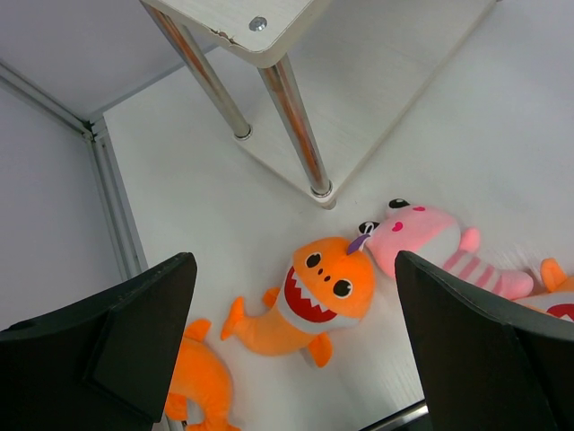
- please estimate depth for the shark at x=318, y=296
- around 16.4 in
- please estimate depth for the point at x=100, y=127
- around 28.6 in
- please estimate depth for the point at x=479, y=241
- around 17.9 in
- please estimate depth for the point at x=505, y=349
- around 2.8 in
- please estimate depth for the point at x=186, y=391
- around 17.9 in
